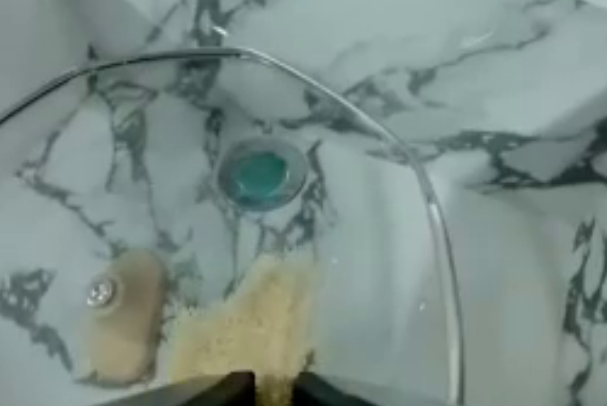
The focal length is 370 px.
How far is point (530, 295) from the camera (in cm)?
16.8
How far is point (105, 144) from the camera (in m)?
0.277
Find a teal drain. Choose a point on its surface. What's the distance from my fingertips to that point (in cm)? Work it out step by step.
Where the fingertips would meet: pixel (246, 365), depth ≈ 10.7 cm
Teal drain: pixel (261, 173), depth ≈ 23.8 cm
Forward = object depth − fingertip depth = 23.8 − 10.7 = 13.1 cm
Right of the fingertips ≈ 0.2 cm
Down from the fingertips ≈ -6.6 cm
Total distance = √(forward² + right² + down²) = √(13.1² + 0.2² + (-6.6)²) = 14.7 cm
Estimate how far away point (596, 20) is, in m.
0.100
